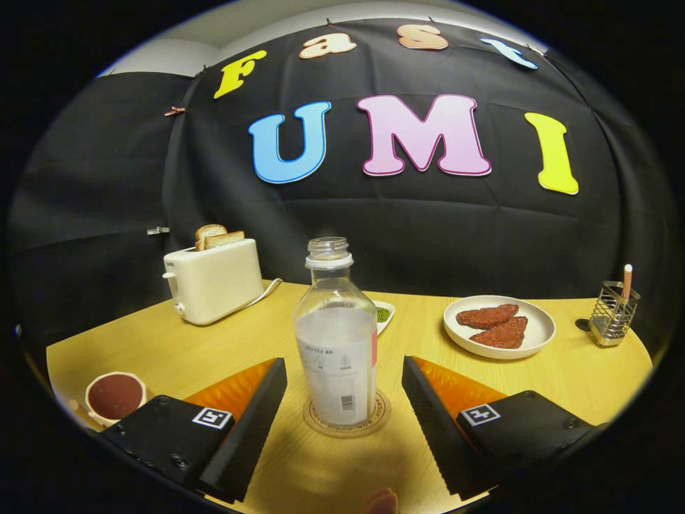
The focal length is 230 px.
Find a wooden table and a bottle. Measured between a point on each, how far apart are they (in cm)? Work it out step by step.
Wooden table: at (191, 357), depth ~ 29.3 cm
Bottle: at (337, 335), depth ~ 12.8 cm
Offset across the image ~ 28.0 cm
Depth offset = 29.3 - 12.8 = 16.5 cm
Straight-line distance = sqrt(offset across the image**2 + depth offset**2) = sqrt(28.0**2 + 16.5**2) = 32.5 cm
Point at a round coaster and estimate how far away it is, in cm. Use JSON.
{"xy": [347, 431], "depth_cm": 15.4}
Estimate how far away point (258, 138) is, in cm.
66.6
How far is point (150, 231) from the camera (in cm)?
79.6
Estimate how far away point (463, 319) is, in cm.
33.3
